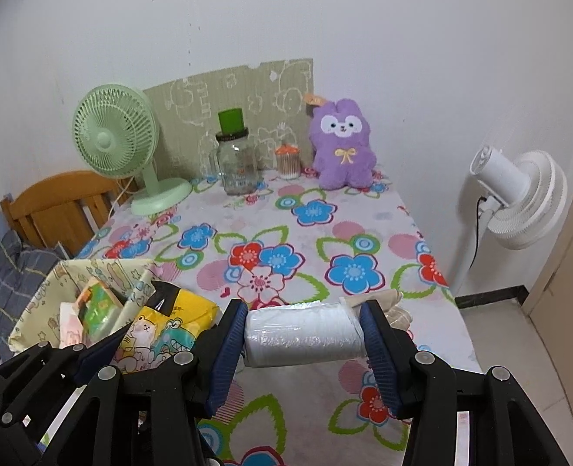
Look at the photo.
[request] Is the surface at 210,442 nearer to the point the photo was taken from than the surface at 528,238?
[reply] yep
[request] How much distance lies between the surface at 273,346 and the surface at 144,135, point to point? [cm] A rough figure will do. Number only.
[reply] 50
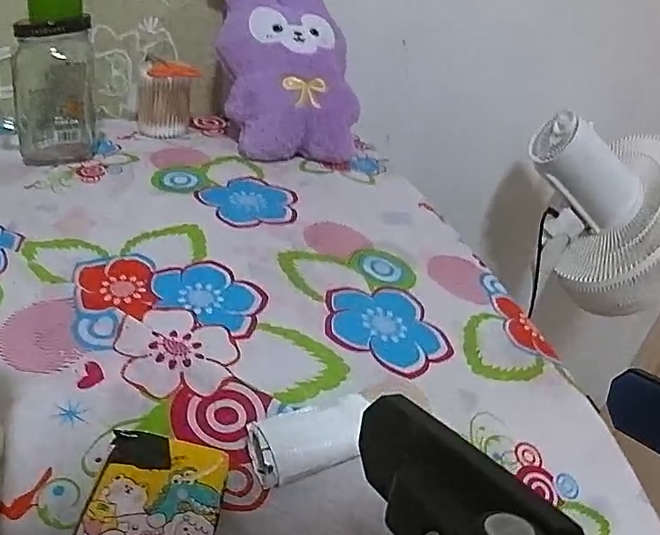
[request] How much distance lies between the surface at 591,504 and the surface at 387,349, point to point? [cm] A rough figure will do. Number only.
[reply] 15
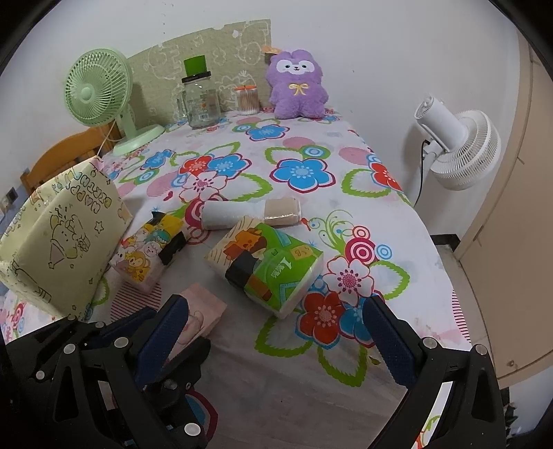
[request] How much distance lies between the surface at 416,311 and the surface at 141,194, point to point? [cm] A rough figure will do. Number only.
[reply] 35
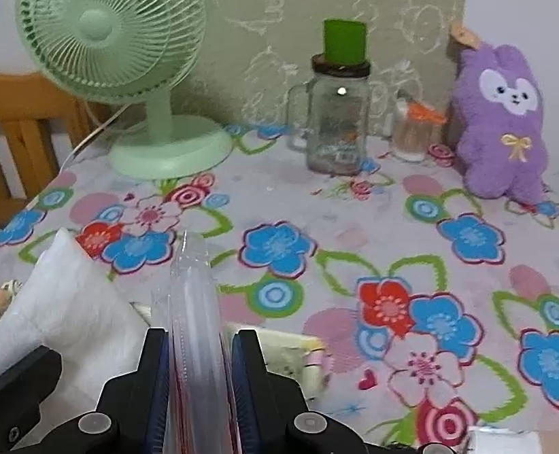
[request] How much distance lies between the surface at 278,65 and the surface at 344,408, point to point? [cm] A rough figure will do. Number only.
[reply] 48
